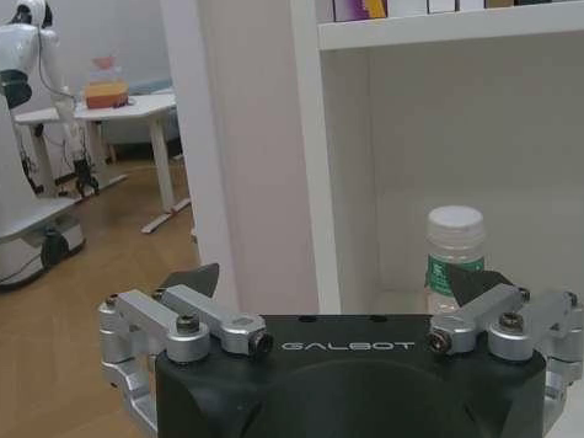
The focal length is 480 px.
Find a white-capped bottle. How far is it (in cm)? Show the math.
Location: (455, 228)
Edges: (428, 259), (484, 260)
Size in the image = sqrt((484 - 428)**2 + (260 - 259)**2) = 56 px
Physical size ~ 4.0 cm
Distance from the camera = focal length * physical size / size in the image = 480 * 4.0 / 56 = 34.3 cm
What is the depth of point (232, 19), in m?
0.602
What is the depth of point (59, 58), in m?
2.563
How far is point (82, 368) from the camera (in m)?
1.714
